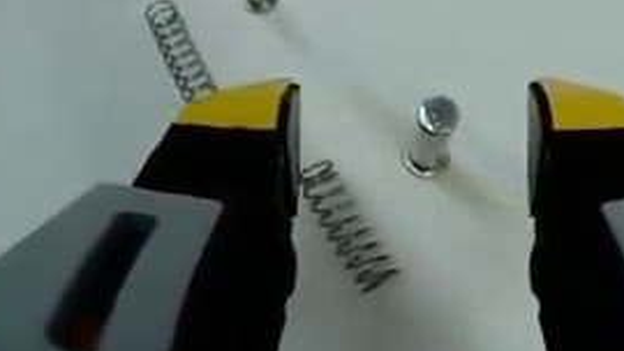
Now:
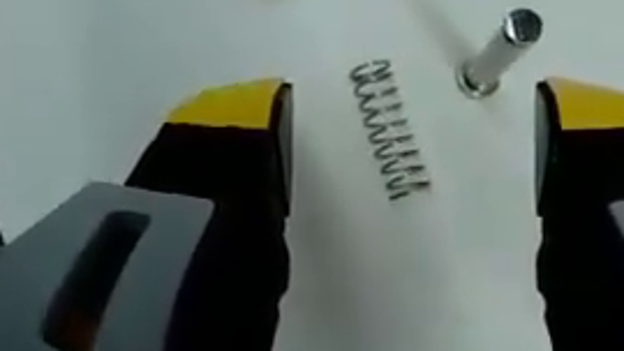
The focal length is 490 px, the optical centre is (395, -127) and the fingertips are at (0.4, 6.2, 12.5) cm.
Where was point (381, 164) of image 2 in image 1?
[345, 260]
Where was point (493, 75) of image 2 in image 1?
[438, 153]
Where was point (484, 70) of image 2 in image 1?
[425, 153]
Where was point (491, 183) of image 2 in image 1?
[458, 254]
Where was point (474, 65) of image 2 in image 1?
[415, 150]
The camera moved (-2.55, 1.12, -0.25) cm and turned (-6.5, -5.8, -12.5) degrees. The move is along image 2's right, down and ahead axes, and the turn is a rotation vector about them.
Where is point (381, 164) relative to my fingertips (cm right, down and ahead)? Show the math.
In image 1: (345, 260)
Lens distortion: too large to triangulate
Estimated depth ≈ 14.9 cm
Right of the camera ≈ -0.5 cm
Down from the camera ≈ 10.2 cm
From the fingertips = (right, down, depth) − fingertips = (-0.5, 10.2, 14.9) − (0.4, 6.2, 12.5) = (-0.9, 4.0, 2.4) cm
Is that point where the fingertips would close? no
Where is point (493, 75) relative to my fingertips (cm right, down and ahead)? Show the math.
In image 1: (438, 153)
Lens distortion: too large to triangulate
Estimated depth ≈ 15.5 cm
Right of the camera ≈ 3.3 cm
Down from the camera ≈ 6.9 cm
From the fingertips = (right, down, depth) − fingertips = (3.3, 6.9, 15.5) − (0.4, 6.2, 12.5) = (2.9, 0.7, 3.0) cm
Is that point where the fingertips would close? no
